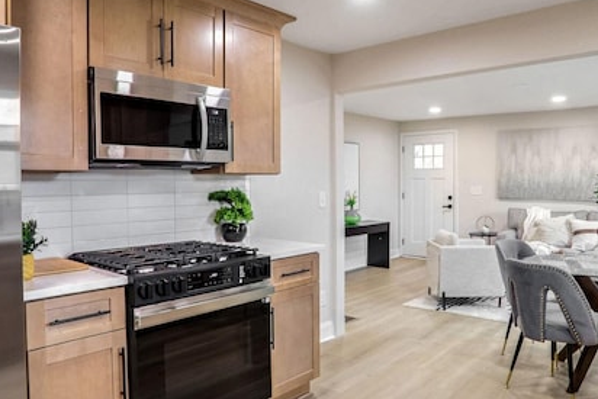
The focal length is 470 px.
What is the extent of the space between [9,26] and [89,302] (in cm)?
105

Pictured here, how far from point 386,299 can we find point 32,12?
438cm

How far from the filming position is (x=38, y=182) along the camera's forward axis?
236cm

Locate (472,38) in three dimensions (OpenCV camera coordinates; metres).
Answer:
(1.21, -1.13, 3.23)

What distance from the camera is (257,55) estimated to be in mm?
2955

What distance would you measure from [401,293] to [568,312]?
2.94 m

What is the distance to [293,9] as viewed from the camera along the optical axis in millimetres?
2988

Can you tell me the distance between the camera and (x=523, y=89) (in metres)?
5.36

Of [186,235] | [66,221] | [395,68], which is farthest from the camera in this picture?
[395,68]

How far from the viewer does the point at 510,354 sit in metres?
3.63

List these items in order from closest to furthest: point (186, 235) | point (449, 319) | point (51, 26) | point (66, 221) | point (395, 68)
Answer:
point (51, 26), point (66, 221), point (186, 235), point (395, 68), point (449, 319)

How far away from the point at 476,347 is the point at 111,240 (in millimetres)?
2877

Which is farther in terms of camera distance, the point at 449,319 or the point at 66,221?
the point at 449,319

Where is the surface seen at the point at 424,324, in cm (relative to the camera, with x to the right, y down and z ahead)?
(116, 115, 441)

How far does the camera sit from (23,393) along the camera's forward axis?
1.66m

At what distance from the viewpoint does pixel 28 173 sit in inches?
91.5

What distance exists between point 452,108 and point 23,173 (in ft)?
19.4

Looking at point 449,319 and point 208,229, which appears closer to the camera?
point 208,229

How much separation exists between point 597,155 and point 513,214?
4.53ft

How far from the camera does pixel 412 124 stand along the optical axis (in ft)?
27.0

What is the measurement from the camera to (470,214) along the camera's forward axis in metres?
7.71

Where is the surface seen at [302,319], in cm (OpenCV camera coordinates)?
(2, 72, 286)

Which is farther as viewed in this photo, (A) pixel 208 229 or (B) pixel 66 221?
(A) pixel 208 229
